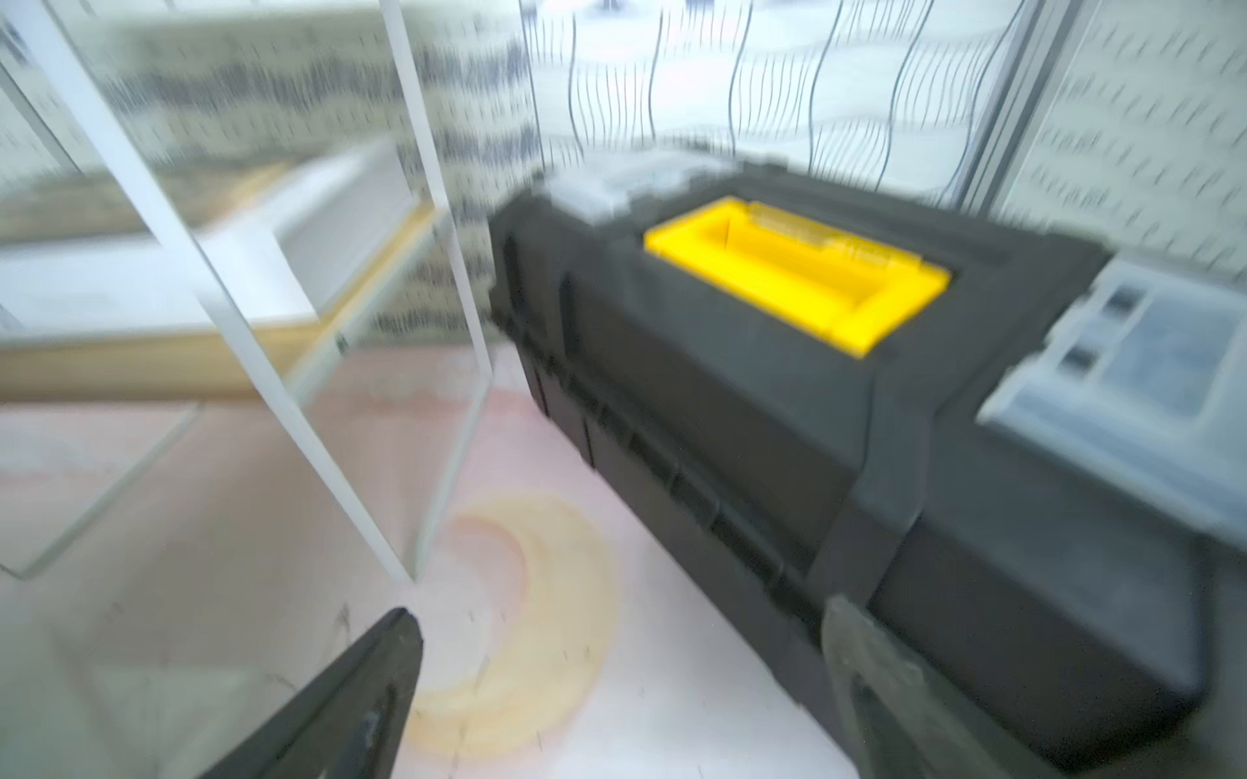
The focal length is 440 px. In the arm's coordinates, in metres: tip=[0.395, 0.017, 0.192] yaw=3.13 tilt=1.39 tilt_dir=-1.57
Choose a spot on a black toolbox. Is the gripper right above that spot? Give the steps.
Black toolbox: at (812, 472)
Going straight down, the gripper lands: below the image
Gap right in the image ≈ 0.063 m
Gap up in the image ≈ 0.055 m
Image right, in the arm's axes = (cos(yaw), sin(yaw)) = (cos(3.13), sin(3.13)) = (-1.000, 0.012)
Image up, in the arm's axes = (-sin(yaw), cos(yaw)) = (-0.012, -1.000)
Move = gap right × image right + gap up × image up = 0.063 × (-1.000, 0.012) + 0.055 × (-0.012, -1.000) = (-0.064, -0.054) m
New position = tip + move = (0.395, 0.017) + (-0.064, -0.054) = (0.331, -0.037) m
Length of the move = √((-0.064)² + (-0.054)²) = 0.084 m
Lined up (within 0.02 m)? 0.084 ≥ 0.02, so no
